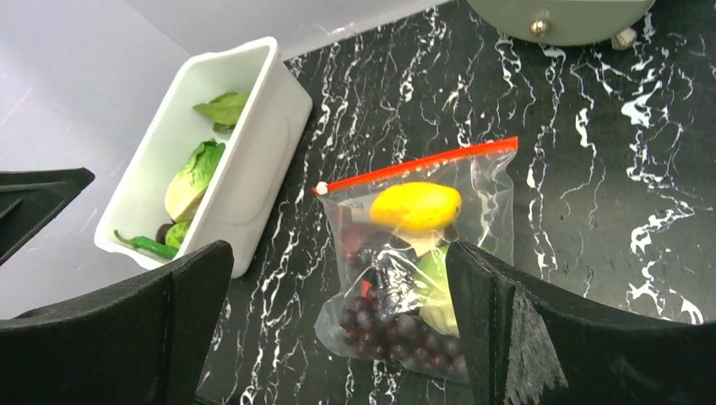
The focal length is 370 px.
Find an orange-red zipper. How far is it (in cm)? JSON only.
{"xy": [506, 145], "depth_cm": 37.7}
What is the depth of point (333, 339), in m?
0.405
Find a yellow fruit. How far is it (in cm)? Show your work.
Pixel: (416, 207)
Edge pixels: (413, 231), (417, 181)
Apparent size = sqrt((417 - 413)^2 + (231 - 181)^2) = 50 px
True size: about 5.9 cm
Depth = focal length * true size / apparent size = 370 * 5.9 / 50 = 43.7 cm
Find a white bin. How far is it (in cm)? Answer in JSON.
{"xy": [242, 69], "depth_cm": 70.0}
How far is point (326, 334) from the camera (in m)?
0.415
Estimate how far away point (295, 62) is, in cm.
82.2
